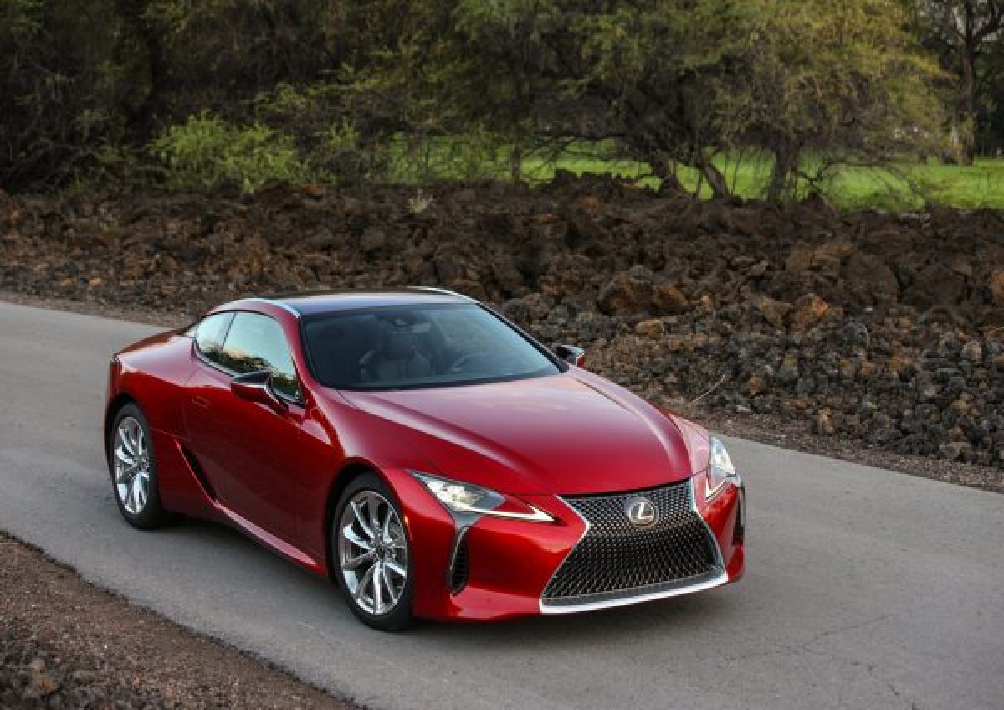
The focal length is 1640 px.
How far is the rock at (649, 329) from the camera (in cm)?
1637.5
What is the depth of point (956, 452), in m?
11.930
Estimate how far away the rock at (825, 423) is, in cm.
1282.0
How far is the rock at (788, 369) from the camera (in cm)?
1407.0
